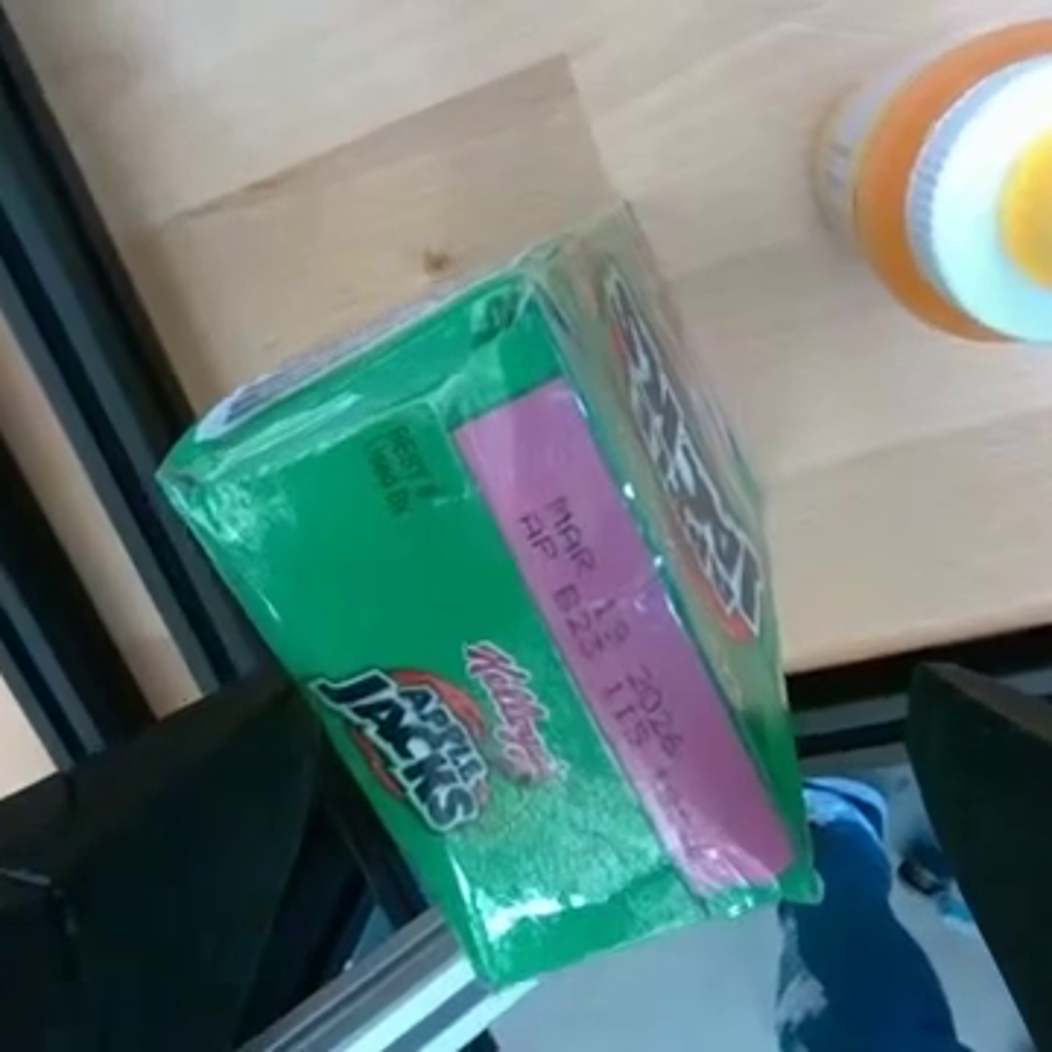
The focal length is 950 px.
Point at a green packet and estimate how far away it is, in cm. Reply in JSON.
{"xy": [466, 495], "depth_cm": 8.3}
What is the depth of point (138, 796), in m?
0.070
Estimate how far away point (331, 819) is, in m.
0.234
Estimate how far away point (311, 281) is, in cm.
20.6
